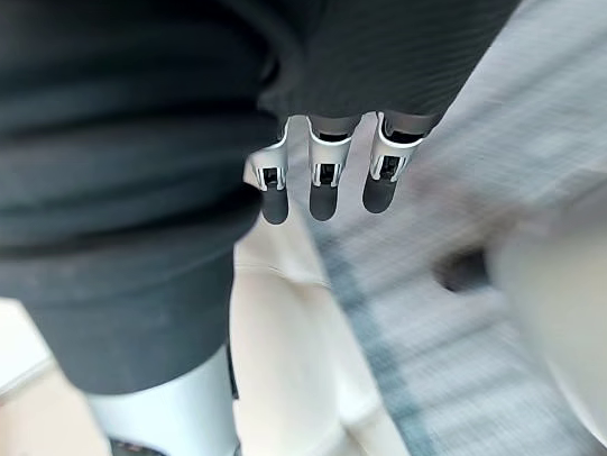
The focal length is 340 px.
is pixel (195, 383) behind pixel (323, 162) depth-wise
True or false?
false
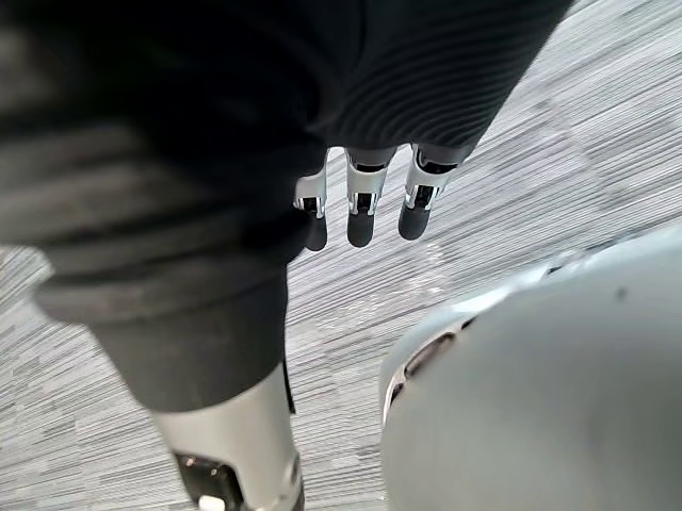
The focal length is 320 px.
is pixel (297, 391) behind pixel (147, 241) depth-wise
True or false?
true
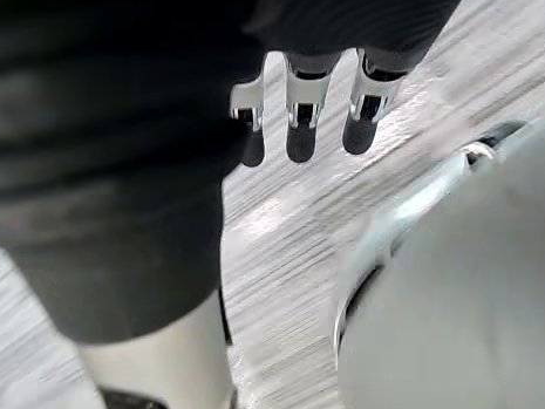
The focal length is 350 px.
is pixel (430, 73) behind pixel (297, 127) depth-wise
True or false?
true
